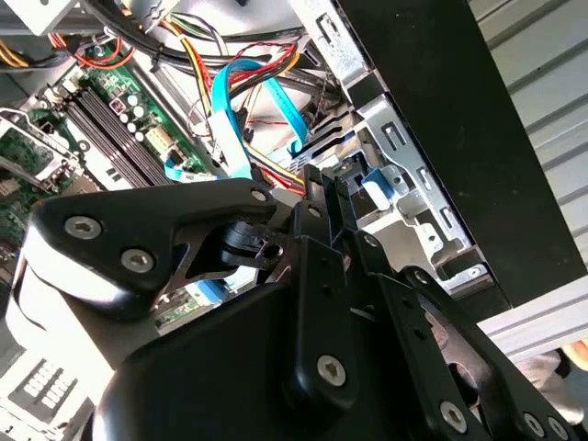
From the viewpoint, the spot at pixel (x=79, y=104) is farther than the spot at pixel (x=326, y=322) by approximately 220 mm.
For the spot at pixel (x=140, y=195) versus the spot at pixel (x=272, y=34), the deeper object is the spot at pixel (x=272, y=34).
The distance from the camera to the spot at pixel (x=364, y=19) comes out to 122 mm.
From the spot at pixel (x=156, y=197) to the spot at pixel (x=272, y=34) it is 228 mm.
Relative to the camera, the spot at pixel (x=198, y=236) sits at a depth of 96 mm.
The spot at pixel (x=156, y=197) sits 90 mm from the camera.
